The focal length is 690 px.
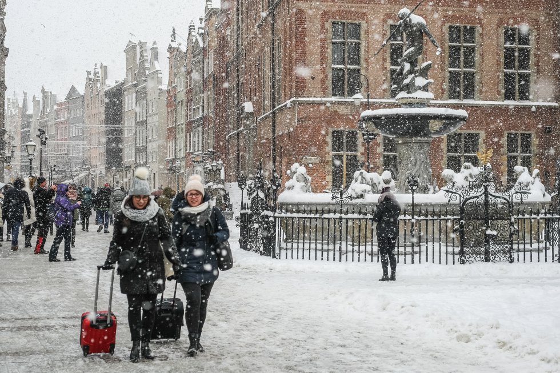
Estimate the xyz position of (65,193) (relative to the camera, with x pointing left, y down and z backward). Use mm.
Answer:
(4834, 167, -15477)

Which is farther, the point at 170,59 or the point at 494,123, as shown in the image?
the point at 170,59

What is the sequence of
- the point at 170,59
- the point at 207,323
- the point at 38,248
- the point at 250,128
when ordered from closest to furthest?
the point at 207,323, the point at 38,248, the point at 250,128, the point at 170,59

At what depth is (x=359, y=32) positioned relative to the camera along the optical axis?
90.4 feet

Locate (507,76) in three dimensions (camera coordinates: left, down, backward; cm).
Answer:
(-963, -465, -2911)

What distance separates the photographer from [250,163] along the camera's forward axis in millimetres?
38656

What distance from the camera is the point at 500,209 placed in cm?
1440

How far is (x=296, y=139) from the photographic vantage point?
2709 centimetres

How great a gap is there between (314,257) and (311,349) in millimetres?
8129

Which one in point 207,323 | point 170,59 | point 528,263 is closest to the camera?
point 207,323

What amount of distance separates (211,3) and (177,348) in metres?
51.1

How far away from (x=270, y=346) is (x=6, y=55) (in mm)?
60423

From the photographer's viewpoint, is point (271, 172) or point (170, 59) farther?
point (170, 59)

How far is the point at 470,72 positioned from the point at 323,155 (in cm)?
730

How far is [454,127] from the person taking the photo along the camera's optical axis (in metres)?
16.8

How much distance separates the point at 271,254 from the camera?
603 inches

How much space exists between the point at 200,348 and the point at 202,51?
172 ft

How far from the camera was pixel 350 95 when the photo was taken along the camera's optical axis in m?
27.6

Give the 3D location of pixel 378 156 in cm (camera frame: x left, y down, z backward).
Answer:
(-398, -120, -2775)

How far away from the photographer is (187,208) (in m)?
6.88

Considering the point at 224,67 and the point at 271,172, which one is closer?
the point at 271,172

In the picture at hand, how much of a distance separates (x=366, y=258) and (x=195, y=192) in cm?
847

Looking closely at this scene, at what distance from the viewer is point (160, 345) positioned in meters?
7.24
